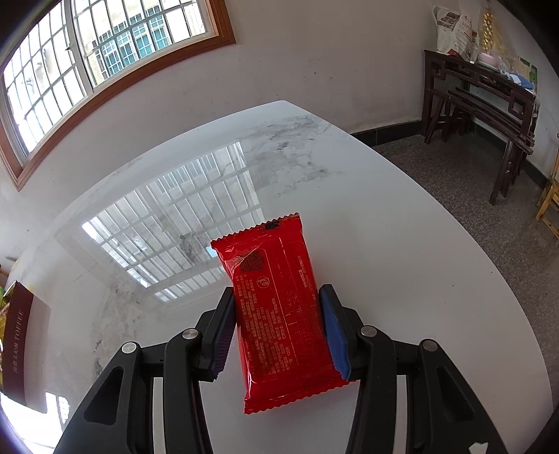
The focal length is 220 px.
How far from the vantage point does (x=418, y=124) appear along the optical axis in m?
1.359

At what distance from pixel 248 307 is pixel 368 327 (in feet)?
0.189

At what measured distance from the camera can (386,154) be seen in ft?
4.304

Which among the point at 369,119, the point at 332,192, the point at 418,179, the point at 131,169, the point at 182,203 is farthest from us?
the point at 369,119

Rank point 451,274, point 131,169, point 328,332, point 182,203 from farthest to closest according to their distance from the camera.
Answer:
point 131,169, point 182,203, point 451,274, point 328,332

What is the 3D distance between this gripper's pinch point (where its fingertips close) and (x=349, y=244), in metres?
0.062

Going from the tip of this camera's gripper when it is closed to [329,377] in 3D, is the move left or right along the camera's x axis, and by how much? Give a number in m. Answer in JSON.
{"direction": "right", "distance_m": 0.023}

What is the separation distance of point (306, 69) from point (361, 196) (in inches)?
43.25

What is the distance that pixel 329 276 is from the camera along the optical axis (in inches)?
5.33

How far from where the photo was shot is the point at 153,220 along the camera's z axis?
21.5cm

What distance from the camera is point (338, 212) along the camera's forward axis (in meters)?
0.170

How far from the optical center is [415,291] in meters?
0.115

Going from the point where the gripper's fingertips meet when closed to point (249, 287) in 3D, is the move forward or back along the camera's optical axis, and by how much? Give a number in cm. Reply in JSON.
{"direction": "back", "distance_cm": 2.1}

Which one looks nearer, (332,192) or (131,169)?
(332,192)

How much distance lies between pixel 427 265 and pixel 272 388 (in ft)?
0.414

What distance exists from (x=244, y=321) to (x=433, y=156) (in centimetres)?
176.0

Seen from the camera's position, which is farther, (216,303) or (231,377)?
(216,303)

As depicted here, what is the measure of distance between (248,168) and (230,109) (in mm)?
884

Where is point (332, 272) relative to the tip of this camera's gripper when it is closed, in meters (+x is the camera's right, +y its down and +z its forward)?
(0.035, -0.014, 0.008)

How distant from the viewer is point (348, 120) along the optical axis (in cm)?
117.3

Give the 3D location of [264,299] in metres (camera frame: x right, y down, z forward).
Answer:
(-0.007, 0.031, 0.104)

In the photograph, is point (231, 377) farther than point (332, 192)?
No

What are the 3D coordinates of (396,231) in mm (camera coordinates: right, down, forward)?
(91, -5, 148)

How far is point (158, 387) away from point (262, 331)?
0.091 meters

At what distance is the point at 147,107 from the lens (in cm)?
72.7

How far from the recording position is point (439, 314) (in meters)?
0.101

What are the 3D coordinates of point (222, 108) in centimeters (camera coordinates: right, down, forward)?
(-27.3, -62.4, 88.5)
